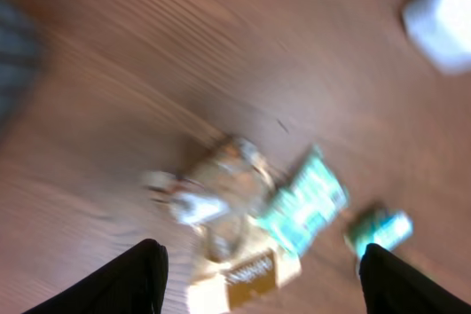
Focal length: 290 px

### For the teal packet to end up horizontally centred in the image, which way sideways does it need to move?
Left.

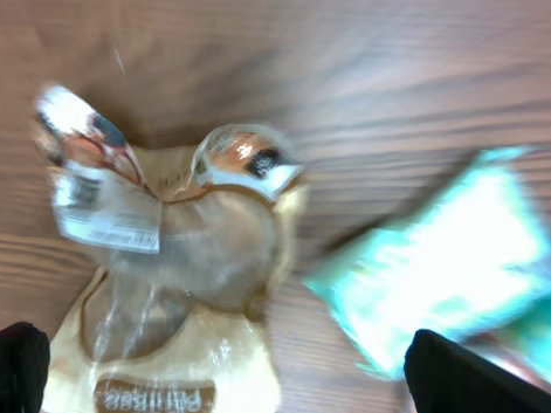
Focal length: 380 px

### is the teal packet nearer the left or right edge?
Right.

